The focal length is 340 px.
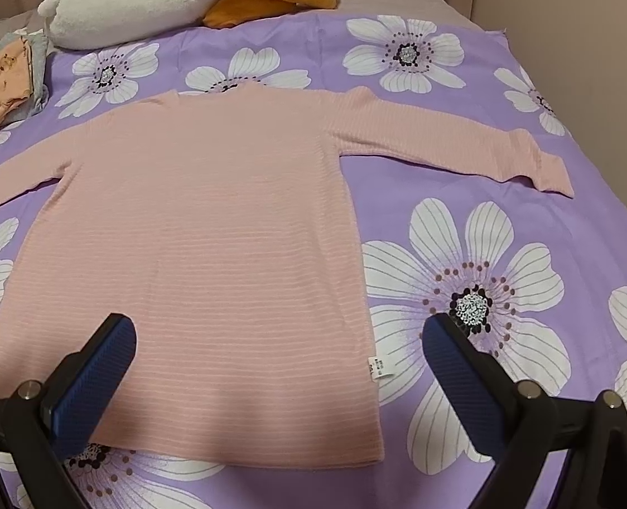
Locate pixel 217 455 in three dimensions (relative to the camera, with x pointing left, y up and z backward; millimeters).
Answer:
(63, -145, -206)

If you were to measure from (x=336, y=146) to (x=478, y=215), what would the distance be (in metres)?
0.18

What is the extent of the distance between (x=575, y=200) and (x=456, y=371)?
1.374ft

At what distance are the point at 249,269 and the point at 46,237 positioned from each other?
252 mm

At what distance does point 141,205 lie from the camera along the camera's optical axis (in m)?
0.34

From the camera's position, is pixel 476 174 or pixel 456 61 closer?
pixel 476 174

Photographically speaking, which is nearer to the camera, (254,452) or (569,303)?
(254,452)

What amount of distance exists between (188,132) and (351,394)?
15.04 inches

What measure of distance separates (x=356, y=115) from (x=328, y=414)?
0.37 meters

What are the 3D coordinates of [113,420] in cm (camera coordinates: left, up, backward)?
(15.0, -13.5, -21.1)

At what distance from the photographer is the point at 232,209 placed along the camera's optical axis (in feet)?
1.11

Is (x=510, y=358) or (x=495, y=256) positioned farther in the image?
(x=495, y=256)

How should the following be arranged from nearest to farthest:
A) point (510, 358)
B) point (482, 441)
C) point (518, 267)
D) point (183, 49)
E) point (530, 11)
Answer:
point (482, 441) → point (510, 358) → point (518, 267) → point (183, 49) → point (530, 11)

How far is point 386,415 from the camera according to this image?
0.749ft

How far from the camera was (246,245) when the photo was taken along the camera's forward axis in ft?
1.02

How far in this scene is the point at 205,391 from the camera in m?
0.23

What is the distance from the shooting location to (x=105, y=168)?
0.38m

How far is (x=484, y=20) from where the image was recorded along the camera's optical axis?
1096 millimetres

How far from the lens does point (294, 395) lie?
0.23m

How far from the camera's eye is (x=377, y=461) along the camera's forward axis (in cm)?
20.7

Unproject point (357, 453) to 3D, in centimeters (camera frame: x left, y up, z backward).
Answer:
(-3.4, -14.0, -21.0)

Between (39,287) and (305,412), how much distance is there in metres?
0.29

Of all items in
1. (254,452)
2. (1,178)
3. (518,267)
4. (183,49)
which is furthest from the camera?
(183,49)
